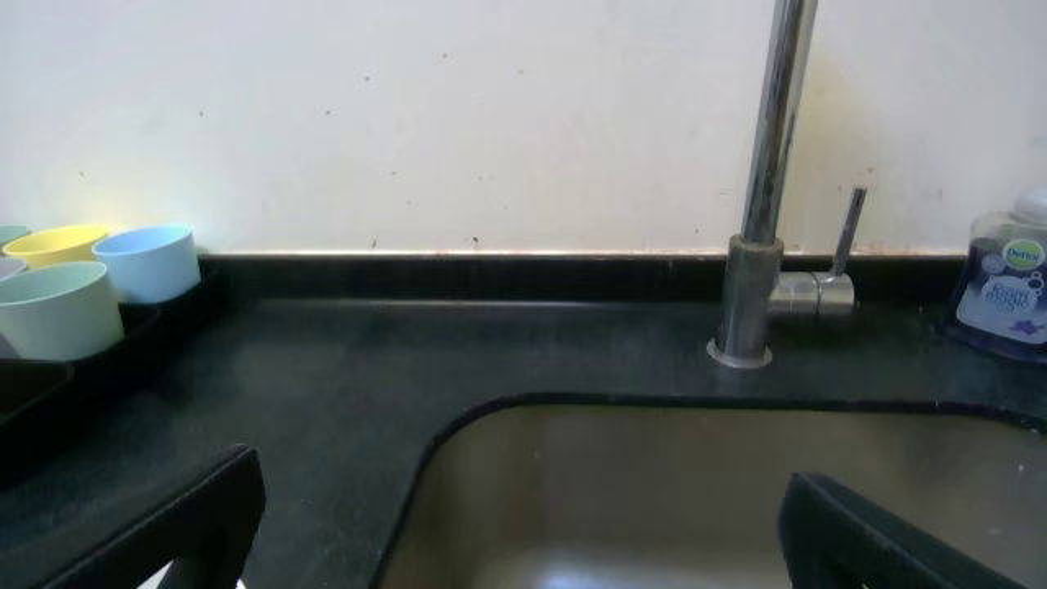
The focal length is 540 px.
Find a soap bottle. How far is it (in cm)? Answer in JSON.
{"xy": [1006, 282], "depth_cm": 35.7}
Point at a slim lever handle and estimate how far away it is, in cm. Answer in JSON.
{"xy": [848, 229], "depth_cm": 35.1}
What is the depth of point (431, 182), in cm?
44.5
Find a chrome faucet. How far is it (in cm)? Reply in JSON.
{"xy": [769, 164], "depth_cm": 33.4}
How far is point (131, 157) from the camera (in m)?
0.46
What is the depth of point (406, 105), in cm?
42.1
